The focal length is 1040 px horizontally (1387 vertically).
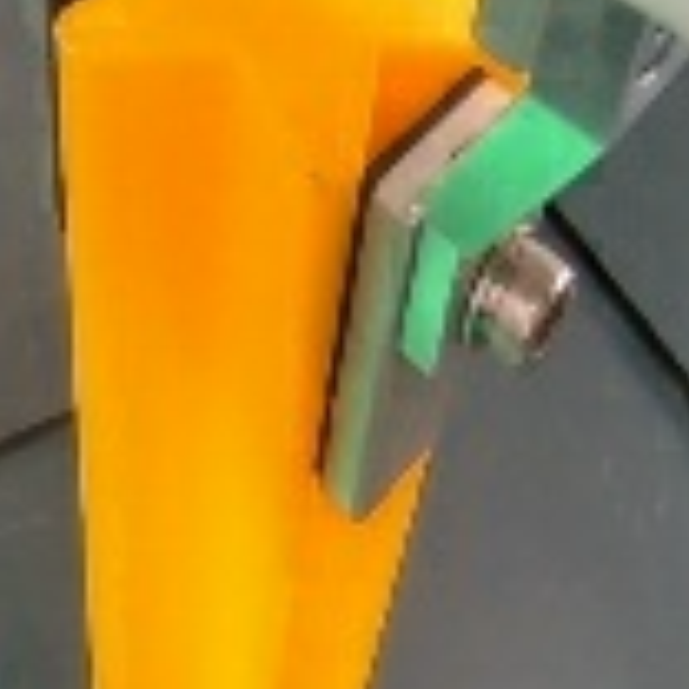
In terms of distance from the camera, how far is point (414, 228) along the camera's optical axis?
0.124m

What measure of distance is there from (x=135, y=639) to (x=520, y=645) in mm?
241

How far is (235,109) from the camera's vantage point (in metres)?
0.136

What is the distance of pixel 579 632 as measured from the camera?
0.409 metres

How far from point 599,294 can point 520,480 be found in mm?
99

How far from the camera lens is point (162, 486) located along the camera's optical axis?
17.3cm

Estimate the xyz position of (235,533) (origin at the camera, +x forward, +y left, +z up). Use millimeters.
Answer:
(171, 18, -24)

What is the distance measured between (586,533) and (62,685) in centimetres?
21.3

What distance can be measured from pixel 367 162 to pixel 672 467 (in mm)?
358

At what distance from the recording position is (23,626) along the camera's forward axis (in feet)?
1.206

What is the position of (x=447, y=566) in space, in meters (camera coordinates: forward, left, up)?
(0.415, -0.039, -0.066)

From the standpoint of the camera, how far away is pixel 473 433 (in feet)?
1.485

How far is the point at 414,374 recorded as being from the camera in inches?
5.54

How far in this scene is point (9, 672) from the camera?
357 millimetres

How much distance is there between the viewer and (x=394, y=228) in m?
0.126

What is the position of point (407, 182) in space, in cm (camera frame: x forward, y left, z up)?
(12.7, -0.7, 1.4)
